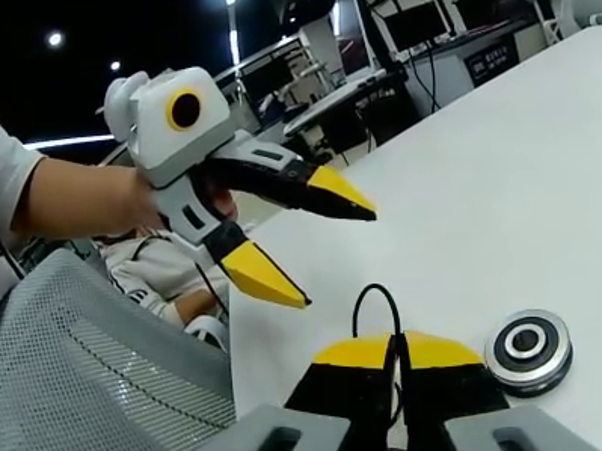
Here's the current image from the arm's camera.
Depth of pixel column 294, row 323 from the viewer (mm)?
271 millimeters
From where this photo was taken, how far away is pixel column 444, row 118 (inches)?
19.8 inches
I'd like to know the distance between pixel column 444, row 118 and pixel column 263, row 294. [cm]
48.9 centimeters
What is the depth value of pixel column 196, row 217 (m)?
0.195 meters
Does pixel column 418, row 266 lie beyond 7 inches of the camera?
yes
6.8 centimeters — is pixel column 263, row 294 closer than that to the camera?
no
